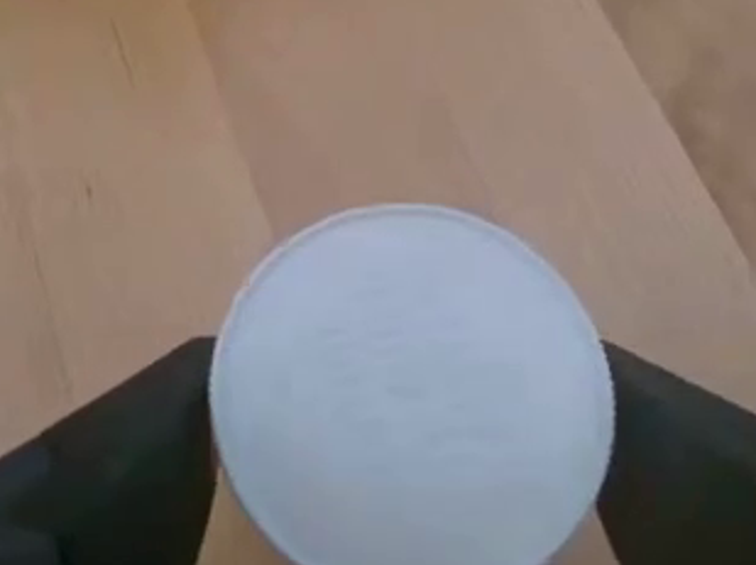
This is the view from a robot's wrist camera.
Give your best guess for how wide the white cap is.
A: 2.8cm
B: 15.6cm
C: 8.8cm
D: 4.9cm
D: 4.9cm
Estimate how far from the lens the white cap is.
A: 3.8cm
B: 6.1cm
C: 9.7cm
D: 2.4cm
C: 9.7cm
